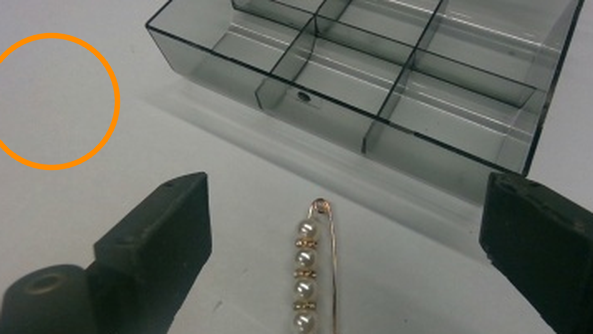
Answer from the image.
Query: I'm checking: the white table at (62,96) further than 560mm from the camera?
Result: no
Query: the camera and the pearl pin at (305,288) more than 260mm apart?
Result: no
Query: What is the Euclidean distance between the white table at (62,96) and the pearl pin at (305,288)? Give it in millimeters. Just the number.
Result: 187
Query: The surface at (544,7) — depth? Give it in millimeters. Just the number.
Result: 185
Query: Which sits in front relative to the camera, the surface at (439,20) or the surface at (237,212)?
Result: surface at (237,212)
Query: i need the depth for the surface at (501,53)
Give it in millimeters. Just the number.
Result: 201
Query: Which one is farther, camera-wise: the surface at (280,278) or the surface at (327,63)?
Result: surface at (327,63)
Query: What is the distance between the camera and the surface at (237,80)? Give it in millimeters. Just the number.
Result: 176
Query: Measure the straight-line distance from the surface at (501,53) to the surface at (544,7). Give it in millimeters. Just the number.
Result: 29
